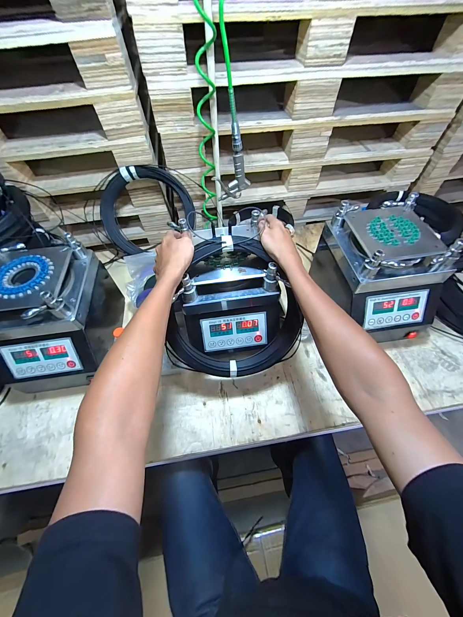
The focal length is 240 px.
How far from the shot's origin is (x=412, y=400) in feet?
0.895

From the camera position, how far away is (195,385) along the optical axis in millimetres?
637

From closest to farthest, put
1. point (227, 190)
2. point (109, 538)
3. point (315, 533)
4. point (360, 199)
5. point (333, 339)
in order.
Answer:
point (109, 538) → point (333, 339) → point (315, 533) → point (227, 190) → point (360, 199)

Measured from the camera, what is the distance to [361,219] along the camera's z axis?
57.1 cm

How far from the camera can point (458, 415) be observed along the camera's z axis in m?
1.197

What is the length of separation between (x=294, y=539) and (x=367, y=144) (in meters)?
1.240

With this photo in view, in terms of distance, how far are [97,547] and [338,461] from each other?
63.1 centimetres

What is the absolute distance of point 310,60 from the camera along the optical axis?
0.658 meters

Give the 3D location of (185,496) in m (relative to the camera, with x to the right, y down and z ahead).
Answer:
(-0.104, 0.430, 0.544)

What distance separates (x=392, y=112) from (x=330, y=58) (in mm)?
290

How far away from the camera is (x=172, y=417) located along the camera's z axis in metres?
0.592

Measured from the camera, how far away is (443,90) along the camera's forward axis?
74.3 cm

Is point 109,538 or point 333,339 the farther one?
point 333,339

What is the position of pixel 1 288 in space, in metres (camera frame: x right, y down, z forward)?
(-0.472, -0.042, 0.488)

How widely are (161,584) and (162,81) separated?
1185 millimetres

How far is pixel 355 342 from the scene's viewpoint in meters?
0.314

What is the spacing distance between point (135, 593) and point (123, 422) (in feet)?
0.396

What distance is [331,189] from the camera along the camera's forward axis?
99.4 centimetres

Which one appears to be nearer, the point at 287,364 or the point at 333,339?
the point at 333,339

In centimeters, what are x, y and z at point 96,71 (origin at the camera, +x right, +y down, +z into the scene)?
(-35.6, -62.4, 62.7)

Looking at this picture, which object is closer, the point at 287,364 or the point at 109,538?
the point at 109,538

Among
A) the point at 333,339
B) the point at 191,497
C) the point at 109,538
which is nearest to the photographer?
the point at 109,538

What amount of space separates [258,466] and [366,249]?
1.117 m
